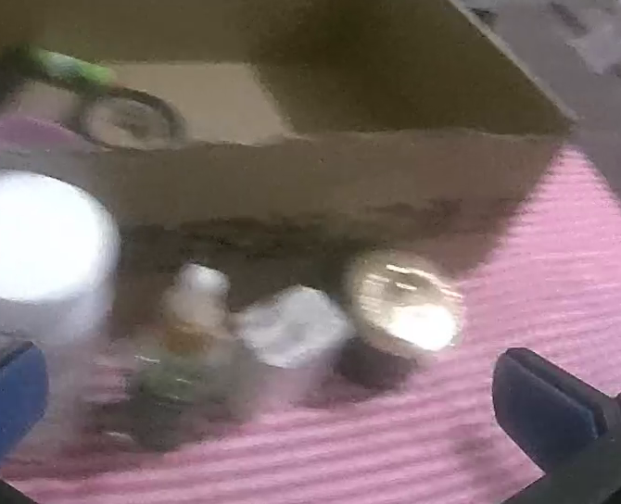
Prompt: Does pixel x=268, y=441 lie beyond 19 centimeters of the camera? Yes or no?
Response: Yes

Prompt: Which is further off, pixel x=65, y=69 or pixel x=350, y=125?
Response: pixel x=350, y=125

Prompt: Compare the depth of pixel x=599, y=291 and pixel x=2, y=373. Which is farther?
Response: pixel x=599, y=291

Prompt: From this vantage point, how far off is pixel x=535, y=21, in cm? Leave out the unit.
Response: 89.2

